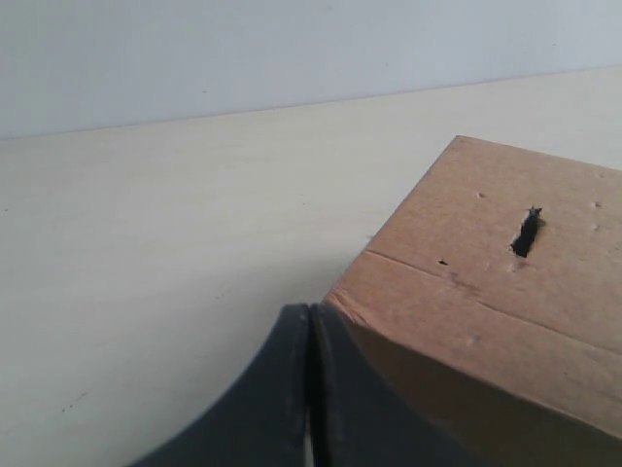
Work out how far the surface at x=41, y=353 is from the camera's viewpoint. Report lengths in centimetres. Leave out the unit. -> 34.1
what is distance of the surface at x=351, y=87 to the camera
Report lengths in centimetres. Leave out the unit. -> 66.0
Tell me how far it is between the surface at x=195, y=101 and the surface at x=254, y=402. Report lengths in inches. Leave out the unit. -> 23.8
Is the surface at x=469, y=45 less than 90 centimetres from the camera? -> Yep
